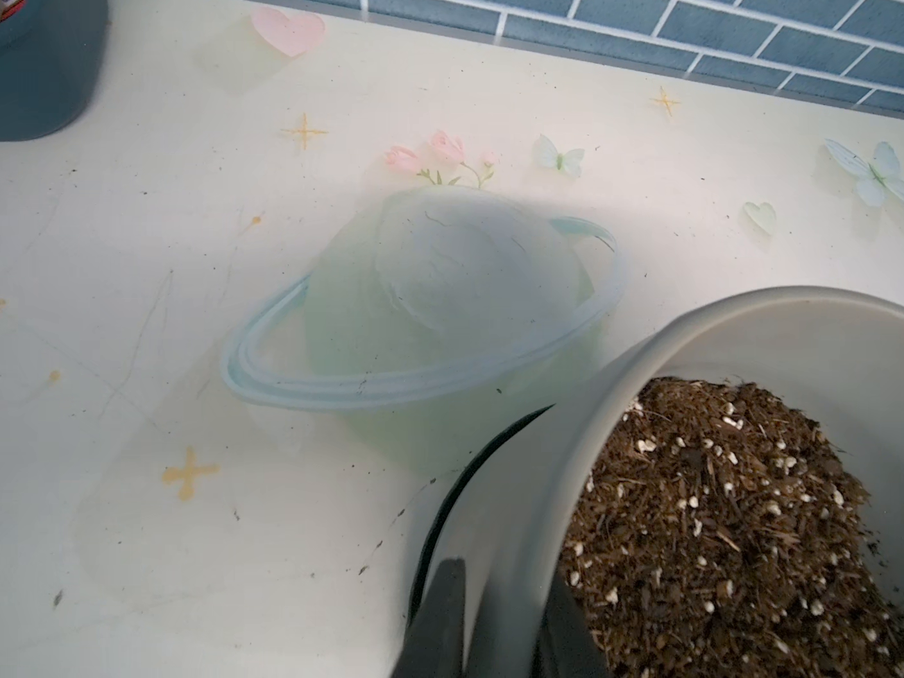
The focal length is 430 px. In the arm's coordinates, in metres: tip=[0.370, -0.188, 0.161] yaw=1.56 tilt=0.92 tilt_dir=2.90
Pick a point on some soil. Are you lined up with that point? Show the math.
Soil: at (713, 569)
Spot straight below the gripper: (417, 543)
Gap right in the image: about 0.098 m
Gap up in the image: about -0.008 m
Image right, in the arm's axes = (cos(yaw), sin(yaw)) = (cos(1.56), sin(1.56)) = (0.011, 1.000)
Image up, in the arm's axes = (-sin(yaw), cos(yaw)) = (-1.000, 0.011)
Move = gap right * image right + gap up * image up = 0.098 * (0.011, 1.000) + (-0.008) * (-1.000, 0.011) = (0.009, 0.098) m
Goal = tip + move = (0.370, -0.188) + (0.009, 0.098) = (0.379, -0.090) m
Distance to move = sqrt(0.009^2 + 0.098^2) = 0.098 m
Lined up (within 0.02 m)? 0.098 >= 0.02, so no
